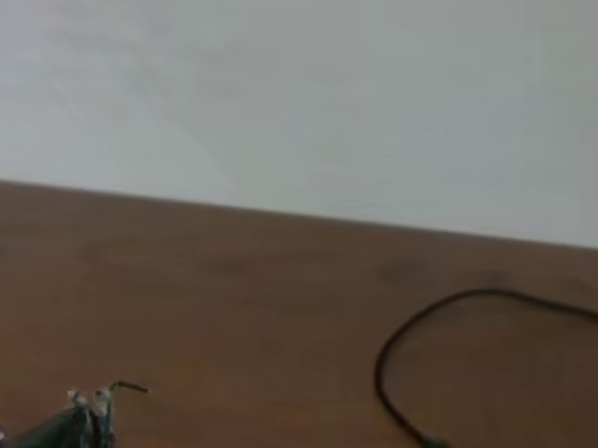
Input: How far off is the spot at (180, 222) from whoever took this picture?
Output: Roughly 64.4 cm
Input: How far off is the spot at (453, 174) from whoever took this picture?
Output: Roughly 62.4 cm
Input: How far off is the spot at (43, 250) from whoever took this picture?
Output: Roughly 59.2 cm
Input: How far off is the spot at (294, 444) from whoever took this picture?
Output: Roughly 40.2 cm
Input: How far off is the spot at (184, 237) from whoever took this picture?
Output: Roughly 62.0 cm
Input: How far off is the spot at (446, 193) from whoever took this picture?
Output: Roughly 63.3 cm
